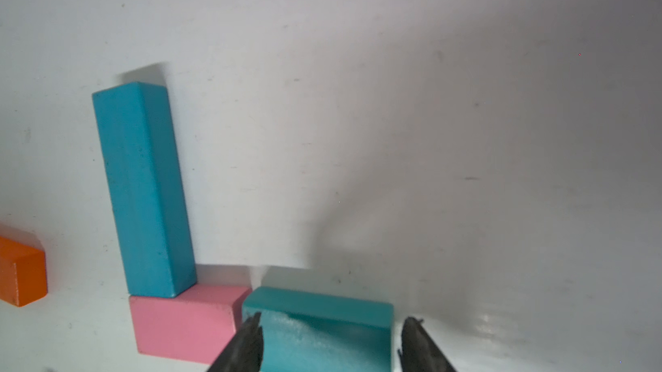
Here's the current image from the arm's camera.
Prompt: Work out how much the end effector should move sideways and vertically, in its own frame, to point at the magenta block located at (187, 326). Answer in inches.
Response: It's 2.6in to the left and 0.8in down in the gripper's frame.

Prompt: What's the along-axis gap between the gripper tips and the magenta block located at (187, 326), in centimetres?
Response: 1.8cm.

